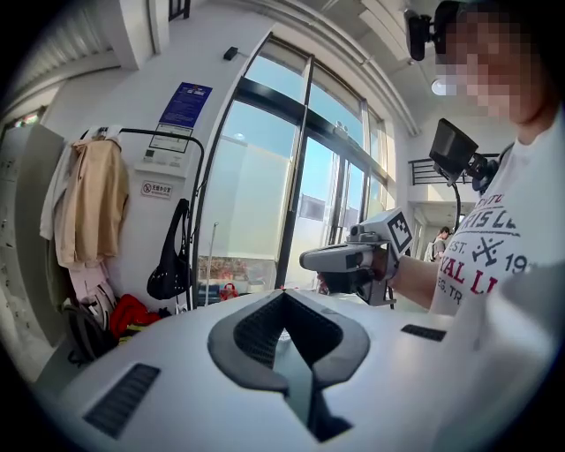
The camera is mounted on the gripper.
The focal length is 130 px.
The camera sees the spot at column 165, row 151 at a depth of 0.74 m.
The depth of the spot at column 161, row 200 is 0.80 m.
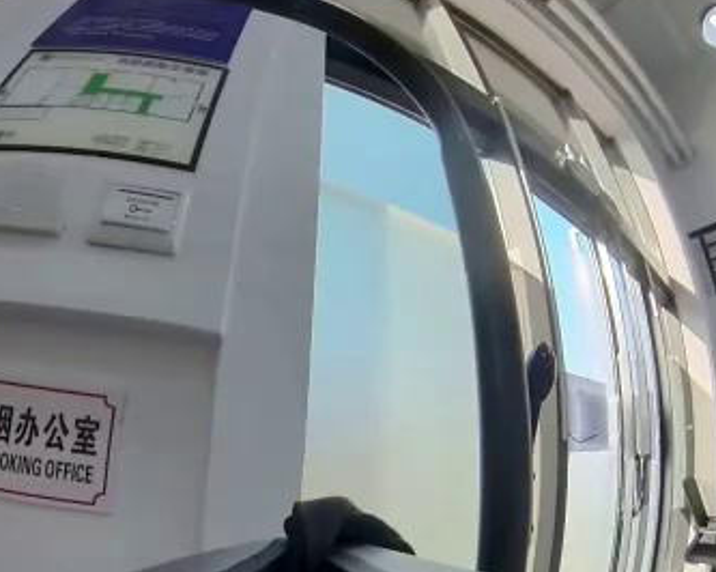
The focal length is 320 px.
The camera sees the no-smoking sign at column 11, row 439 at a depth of 0.18 m.
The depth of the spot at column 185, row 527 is 0.22 m.
